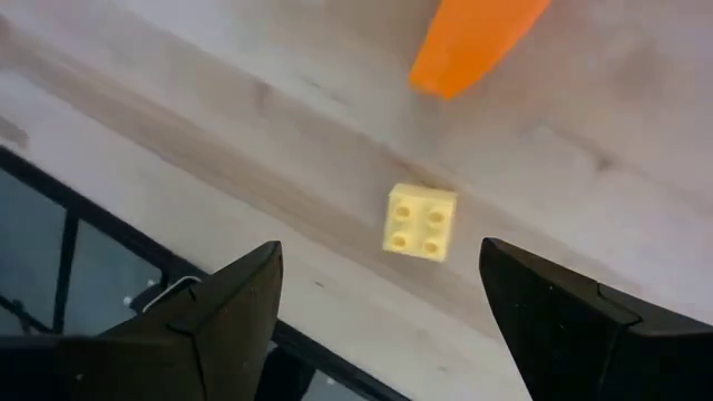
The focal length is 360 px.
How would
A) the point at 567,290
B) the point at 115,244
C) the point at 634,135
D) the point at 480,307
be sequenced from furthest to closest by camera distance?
1. the point at 115,244
2. the point at 480,307
3. the point at 634,135
4. the point at 567,290

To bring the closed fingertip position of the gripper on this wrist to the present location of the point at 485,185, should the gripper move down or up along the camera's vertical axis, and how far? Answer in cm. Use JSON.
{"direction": "up", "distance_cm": 2.6}

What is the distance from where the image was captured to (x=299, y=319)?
0.805 ft

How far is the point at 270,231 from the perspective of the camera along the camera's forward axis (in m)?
0.231

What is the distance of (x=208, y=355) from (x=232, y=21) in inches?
7.38

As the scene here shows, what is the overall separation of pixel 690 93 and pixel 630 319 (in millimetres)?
143

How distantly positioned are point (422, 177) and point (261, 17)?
0.395 ft

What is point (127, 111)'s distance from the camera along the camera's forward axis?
235 millimetres

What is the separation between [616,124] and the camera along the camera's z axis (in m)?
0.161

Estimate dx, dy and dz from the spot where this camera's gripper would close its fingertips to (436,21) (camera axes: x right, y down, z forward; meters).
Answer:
(0.021, -0.088, 0.033)

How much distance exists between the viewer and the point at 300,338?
0.249 meters

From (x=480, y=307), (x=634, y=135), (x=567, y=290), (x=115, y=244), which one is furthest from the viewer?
(x=115, y=244)

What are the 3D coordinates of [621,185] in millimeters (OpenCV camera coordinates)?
(123, -7, 167)

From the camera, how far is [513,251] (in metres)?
0.096

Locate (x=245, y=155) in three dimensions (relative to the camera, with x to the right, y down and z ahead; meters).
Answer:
(-0.066, -0.027, 0.220)

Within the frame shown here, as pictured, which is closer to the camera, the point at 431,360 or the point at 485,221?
the point at 485,221

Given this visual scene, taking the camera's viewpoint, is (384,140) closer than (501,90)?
No

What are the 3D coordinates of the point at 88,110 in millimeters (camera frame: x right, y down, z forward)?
(-180, -60, 244)

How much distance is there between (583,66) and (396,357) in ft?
0.623

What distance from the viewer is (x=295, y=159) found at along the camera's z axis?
0.211 metres

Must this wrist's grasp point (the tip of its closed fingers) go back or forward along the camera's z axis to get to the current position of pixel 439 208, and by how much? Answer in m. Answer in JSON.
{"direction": "forward", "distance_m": 0.066}

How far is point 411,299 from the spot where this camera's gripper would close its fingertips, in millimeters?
117

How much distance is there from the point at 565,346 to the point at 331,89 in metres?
0.159

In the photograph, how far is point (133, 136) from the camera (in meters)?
0.240

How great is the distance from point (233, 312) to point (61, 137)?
272 millimetres

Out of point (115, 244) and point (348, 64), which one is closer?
point (348, 64)

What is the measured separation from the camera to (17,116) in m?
0.265
